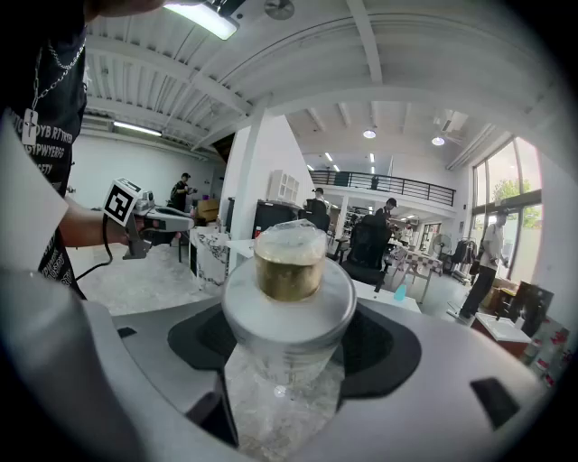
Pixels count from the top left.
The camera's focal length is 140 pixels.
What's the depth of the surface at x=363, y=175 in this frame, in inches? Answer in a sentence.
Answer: In camera coordinates, the surface at x=363, y=175 has a depth of 244.6 inches.
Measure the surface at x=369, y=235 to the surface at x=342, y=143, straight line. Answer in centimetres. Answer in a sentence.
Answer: As the crow flies, the surface at x=369, y=235 to the surface at x=342, y=143 is 682.3 centimetres.
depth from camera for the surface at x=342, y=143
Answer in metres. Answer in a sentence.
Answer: From where the picture was taken, the surface at x=342, y=143 is about 6.360 metres away.
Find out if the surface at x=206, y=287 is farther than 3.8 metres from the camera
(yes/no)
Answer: no
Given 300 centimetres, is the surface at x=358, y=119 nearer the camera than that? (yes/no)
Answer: no
